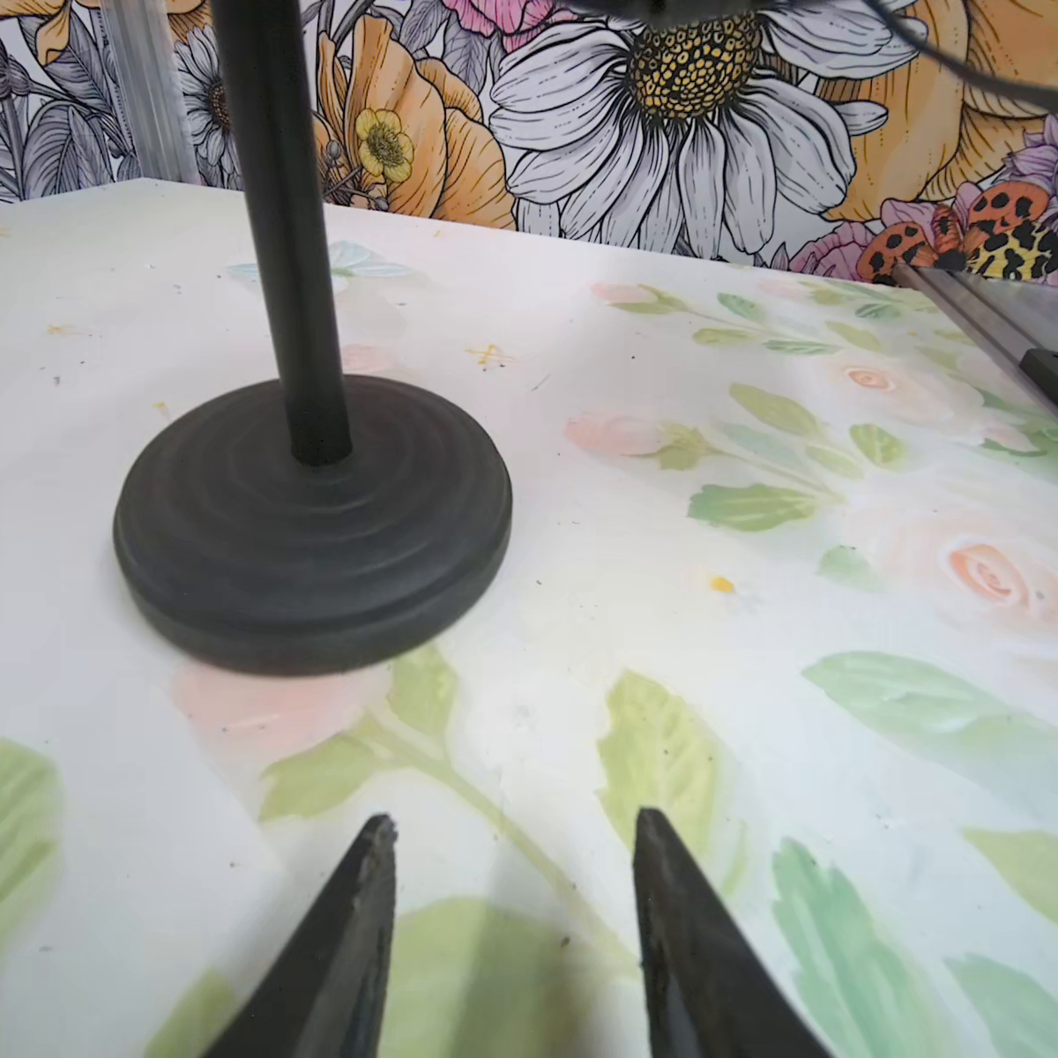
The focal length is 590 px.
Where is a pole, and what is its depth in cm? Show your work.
Location: (293, 228)
Endpoints: (252, 234), (324, 224)
Size in pixels = sqrt((324 - 252)**2 + (234 - 224)**2) = 73 px
Real size ~ 1.7 cm
Depth = focal length * real size / size in pixels = 590 * 1.7 / 73 = 13.7 cm
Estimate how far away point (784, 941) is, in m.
0.109
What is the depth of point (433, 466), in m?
0.186
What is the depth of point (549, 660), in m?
0.157
